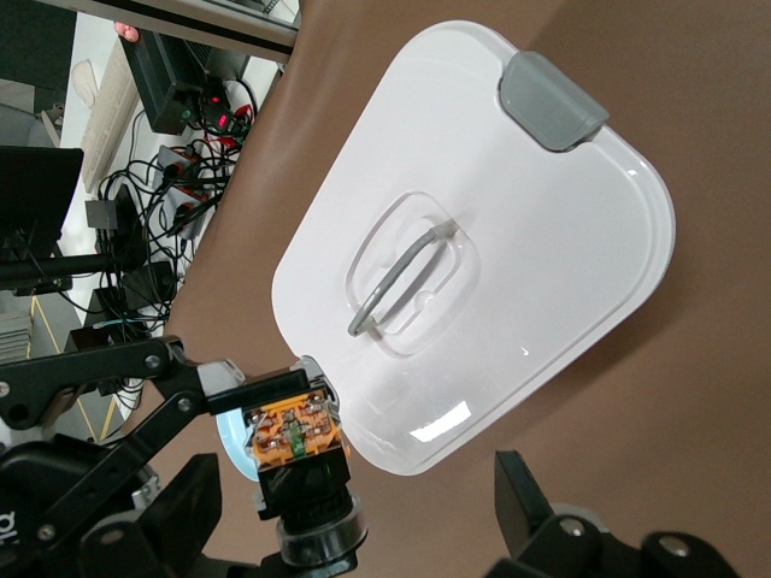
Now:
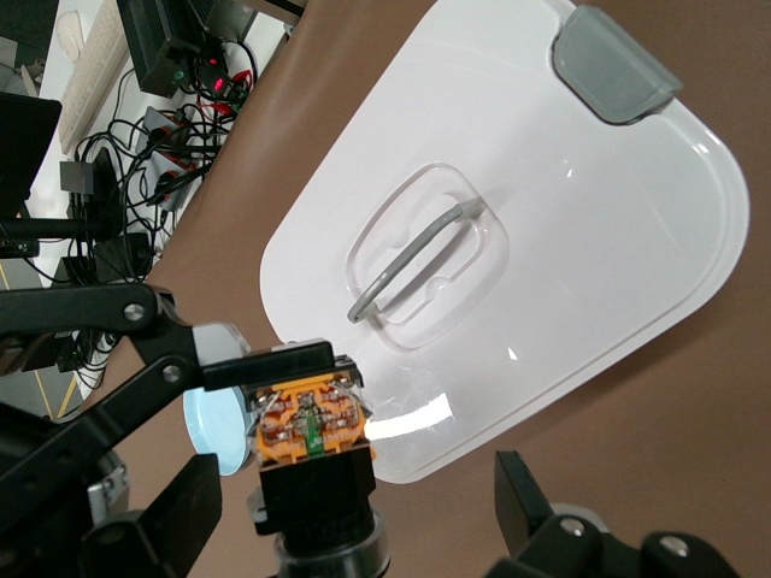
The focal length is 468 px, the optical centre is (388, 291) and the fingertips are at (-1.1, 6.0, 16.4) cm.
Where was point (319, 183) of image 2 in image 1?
[317, 212]
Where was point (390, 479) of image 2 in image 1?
[399, 472]
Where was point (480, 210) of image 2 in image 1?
[453, 230]
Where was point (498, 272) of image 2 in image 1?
[473, 284]
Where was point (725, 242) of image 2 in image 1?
[655, 248]
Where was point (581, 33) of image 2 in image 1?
[519, 75]
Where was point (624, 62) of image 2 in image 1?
[557, 99]
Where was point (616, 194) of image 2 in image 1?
[562, 212]
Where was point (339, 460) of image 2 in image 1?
[317, 460]
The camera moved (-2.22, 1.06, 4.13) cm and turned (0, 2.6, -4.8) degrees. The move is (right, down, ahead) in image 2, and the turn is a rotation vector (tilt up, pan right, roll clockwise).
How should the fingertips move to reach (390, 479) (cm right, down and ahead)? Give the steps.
Same point in image 1: (399, 472)
Lens distortion: small
With the camera's turn undone = (399, 472) rotated by (0, -2.6, 4.8) degrees = (363, 472)
Disparity in x = 363 − 390 = -27 px
Pixels from centre = 363 − 388 = -25 px
Depth = (focal length × move right − pixels from centre × move ahead) ÷ disparity = (468 × (-2.22) − (-25) × 4.13) ÷ (-27) = (-1038.96 − (-103.25)) ÷ (-27) = -935.71 ÷ (-27) = 34.7 cm
Right of the camera ≈ 0.2 cm
Down from the camera ≈ 14.1 cm
Offset = (right, down, depth) − fingertips = (0.2, 14.1, 34.7) − (-1.1, 6.0, 16.4) = (1.3, 8.1, 18.3) cm
Between the fingers? no
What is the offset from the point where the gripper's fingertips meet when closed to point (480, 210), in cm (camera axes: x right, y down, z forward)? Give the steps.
Same point in image 1: (453, 230)
Lens distortion: small
With the camera's turn undone = (453, 230) rotated by (0, -2.6, 4.8) degrees = (436, 235)
Disparity in x = 436 − 480 = -44 px
Pixels from centre = 436 − 388 = 48 px
Depth = (focal length × move right − pixels from centre × move ahead) ÷ disparity = (468 × (-2.22) − 48 × 4.13) ÷ (-44) = (-1038.96 − 198.24) ÷ (-44) = -1237.2 ÷ (-44) = 28.1 cm
Right of the camera = (x − centre x) × depth ÷ focal length = (480 − 388) × 28.1 ÷ 468 = 5.5 cm
Down from the camera = (y − centre y) × depth ÷ focal length = (210 − 291) × 28.1 ÷ 468 = -4.9 cm
Offset = (right, down, depth) − fingertips = (5.5, -4.9, 28.1) − (-1.1, 6.0, 16.4) = (6.6, -10.9, 11.7) cm
Between the fingers? no
